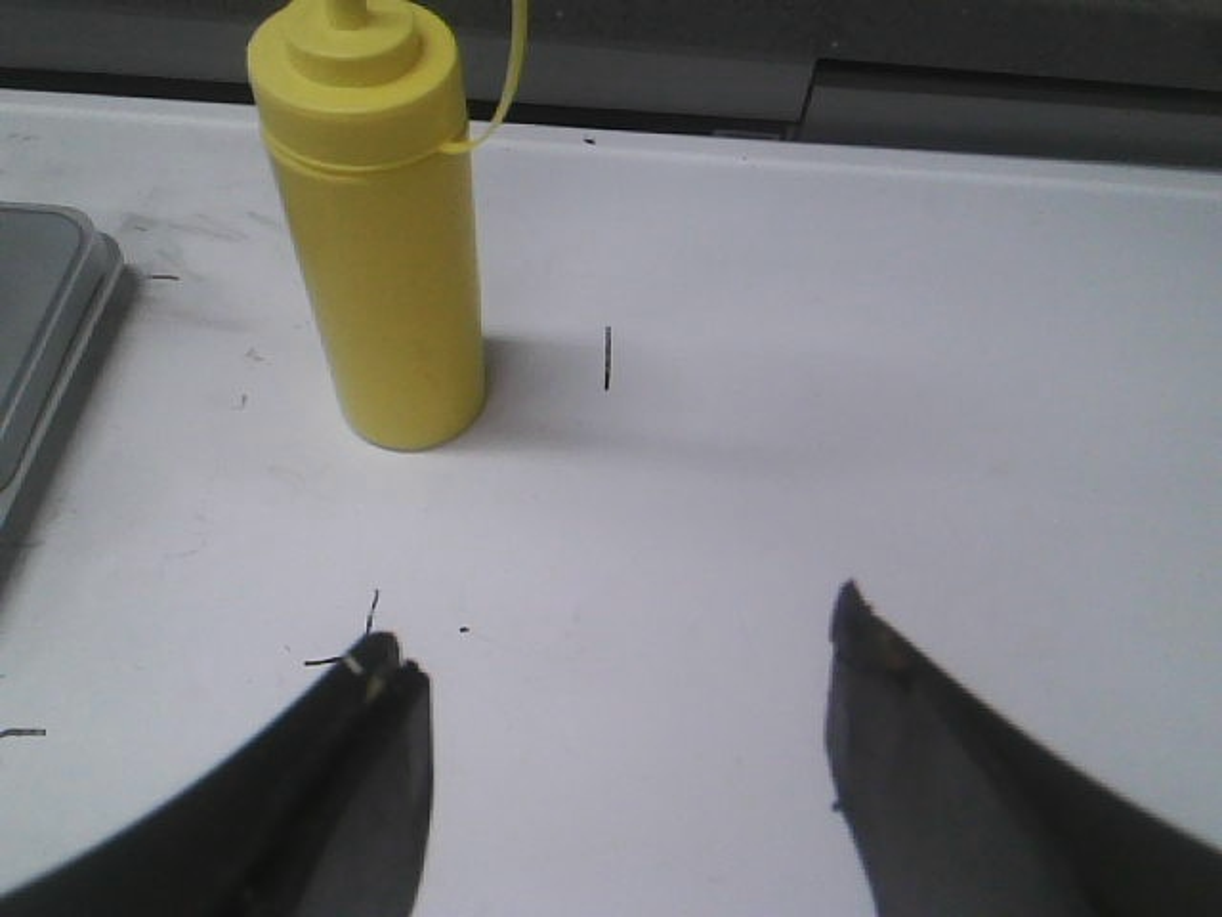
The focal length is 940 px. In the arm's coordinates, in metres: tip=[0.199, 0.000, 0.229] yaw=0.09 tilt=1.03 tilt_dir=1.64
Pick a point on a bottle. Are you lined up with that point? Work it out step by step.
Bottle: at (354, 77)
Spot straight below the gripper: below the picture
Error right in the picture: about -0.071 m
Error up in the picture: about 0.192 m
Picture right, in the arm's axes = (cos(yaw), sin(yaw)) = (cos(0.09), sin(0.09)) = (0.996, 0.090)
Picture up, in the arm's axes = (-sin(yaw), cos(yaw)) = (-0.090, 0.996)
Move = error right * picture right + error up * picture up = -0.071 * (0.996, 0.090) + 0.192 * (-0.090, 0.996) = (-0.088, 0.185) m
Goal = tip + move = (0.199, 0.000) + (-0.088, 0.185) = (0.111, 0.185) m
Distance to move = sqrt((-0.088)^2 + 0.185^2) = 0.205 m
Lined up (within 0.02 m)? 0.205 >= 0.02, so no
